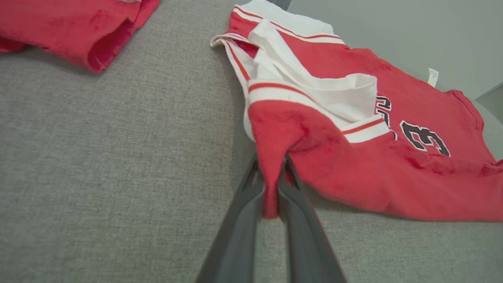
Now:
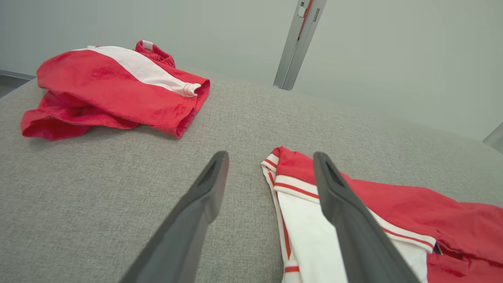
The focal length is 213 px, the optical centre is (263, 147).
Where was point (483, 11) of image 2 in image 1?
out of view
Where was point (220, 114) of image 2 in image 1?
[178, 36]
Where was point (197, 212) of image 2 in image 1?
on the gripper
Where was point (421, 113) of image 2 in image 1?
[423, 64]
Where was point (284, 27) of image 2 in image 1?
out of view
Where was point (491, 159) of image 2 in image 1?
[492, 127]
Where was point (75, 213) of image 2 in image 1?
out of view
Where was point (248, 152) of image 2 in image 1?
[219, 103]
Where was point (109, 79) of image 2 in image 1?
out of view
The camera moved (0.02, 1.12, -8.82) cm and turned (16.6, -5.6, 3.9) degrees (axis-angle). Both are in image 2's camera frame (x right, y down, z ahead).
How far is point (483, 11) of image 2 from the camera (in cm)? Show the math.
Same point in image 1: out of view, so can't triangulate
Estimated depth ≈ 60.3 cm
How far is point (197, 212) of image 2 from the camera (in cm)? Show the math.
Same point in image 1: it moves with the camera, so can't triangulate
Estimated depth ≈ 7.3 cm
